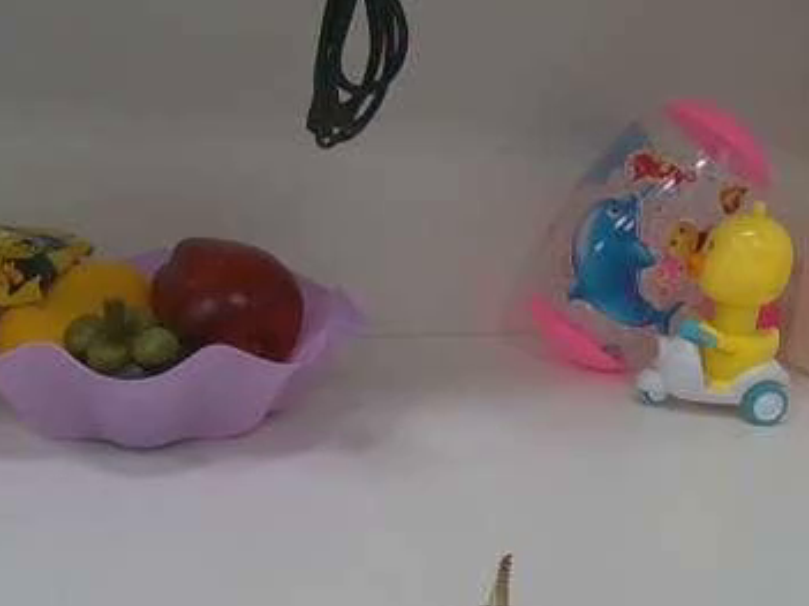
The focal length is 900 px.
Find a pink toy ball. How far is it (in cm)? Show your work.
Position in the image: (609, 289)
Edge pixels: (569, 359), (716, 109)
Apparent size = sqrt((716 - 569)^2 + (359 - 109)^2) = 290 px
Actual size ≈ 17.8 cm
Depth = focal length * actual size / apparent size = 900 * 17.8 / 290 = 55.2 cm
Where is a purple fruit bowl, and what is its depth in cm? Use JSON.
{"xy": [220, 392], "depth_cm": 41.3}
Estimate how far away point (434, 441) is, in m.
0.467
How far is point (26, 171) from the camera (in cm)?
51.9
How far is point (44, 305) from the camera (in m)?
0.444
